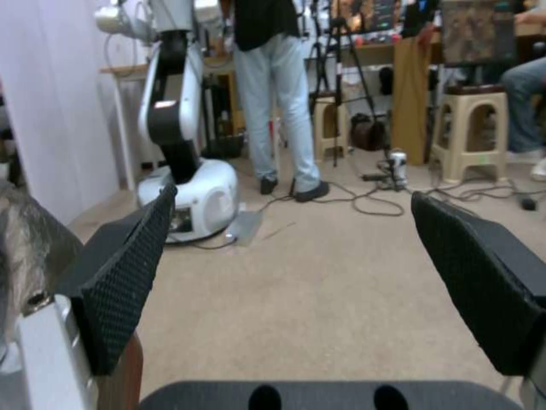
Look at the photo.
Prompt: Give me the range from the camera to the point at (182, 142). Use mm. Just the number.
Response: 1310

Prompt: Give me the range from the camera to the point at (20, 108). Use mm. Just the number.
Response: 1338

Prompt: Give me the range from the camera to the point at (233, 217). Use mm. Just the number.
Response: 1445

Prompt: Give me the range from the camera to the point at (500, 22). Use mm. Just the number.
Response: 1629

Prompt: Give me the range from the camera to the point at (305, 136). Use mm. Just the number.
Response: 1591

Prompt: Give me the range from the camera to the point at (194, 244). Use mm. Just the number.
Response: 1343

